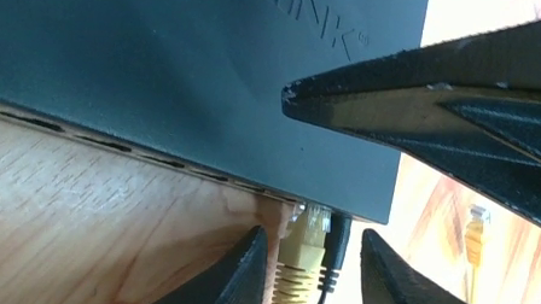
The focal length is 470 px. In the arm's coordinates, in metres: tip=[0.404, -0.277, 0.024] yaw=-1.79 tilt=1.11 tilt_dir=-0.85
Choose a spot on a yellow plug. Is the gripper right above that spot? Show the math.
Yellow plug: pixel (302, 258)
Going straight down, the gripper lands at: (309, 242)
Gap right in the picture ≈ -0.005 m
Gap up in the picture ≈ -0.004 m
Picture right, in the arm's axes = (cos(yaw), sin(yaw)) = (cos(-1.79), sin(-1.79)) = (-0.217, -0.976)
Picture up, in the arm's axes = (-sin(yaw), cos(yaw)) = (0.976, -0.217)
Move = gap right × picture right + gap up × picture up = -0.005 × (-0.217, -0.976) + (-0.004) × (0.976, -0.217) = (-0.003, 0.006) m
Goal = tip + move = (0.404, -0.277) + (-0.003, 0.006) = (0.401, -0.271) m
Length of the move = √((-0.003)² + 0.006²) = 0.007 m
Lined up (within 0.02 m)? 0.007 < 0.02, so yes
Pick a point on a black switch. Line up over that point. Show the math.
Black switch: pixel (162, 30)
Going straight down, the gripper lands at: (309, 242)
Gap right in the picture ≈ -0.061 m
Gap up in the picture ≈ 0.053 m
Picture right, in the arm's axes = (cos(yaw), sin(yaw)) = (cos(-1.79), sin(-1.79)) = (-0.217, -0.976)
Picture up, in the arm's axes = (-sin(yaw), cos(yaw)) = (0.976, -0.217)
Move = gap right × picture right + gap up × picture up = -0.061 × (-0.217, -0.976) + 0.053 × (0.976, -0.217) = (0.065, 0.048) m
Goal = tip + move = (0.404, -0.277) + (0.065, 0.048) = (0.469, -0.229) m
Length of the move = √(0.065² + 0.048²) = 0.081 m
Already lined up (within 0.02 m)? 0.081 ≥ 0.02, so no
